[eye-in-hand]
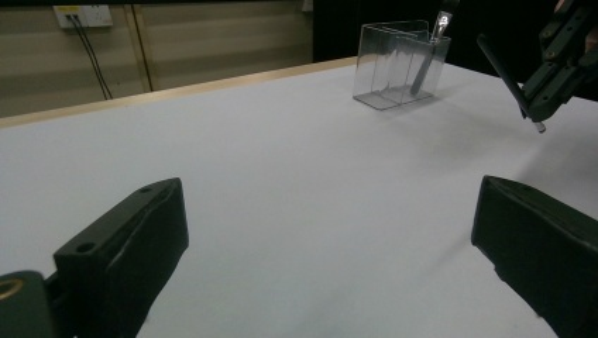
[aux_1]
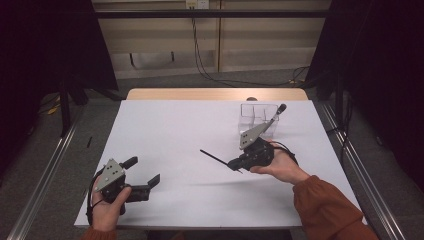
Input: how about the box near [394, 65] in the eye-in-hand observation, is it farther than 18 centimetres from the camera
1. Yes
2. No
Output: 1
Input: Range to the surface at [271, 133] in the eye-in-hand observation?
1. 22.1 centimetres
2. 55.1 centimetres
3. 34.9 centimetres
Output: 3
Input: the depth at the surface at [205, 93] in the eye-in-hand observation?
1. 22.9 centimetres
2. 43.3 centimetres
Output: 2
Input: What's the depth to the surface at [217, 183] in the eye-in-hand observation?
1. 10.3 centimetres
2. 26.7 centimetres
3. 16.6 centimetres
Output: 2
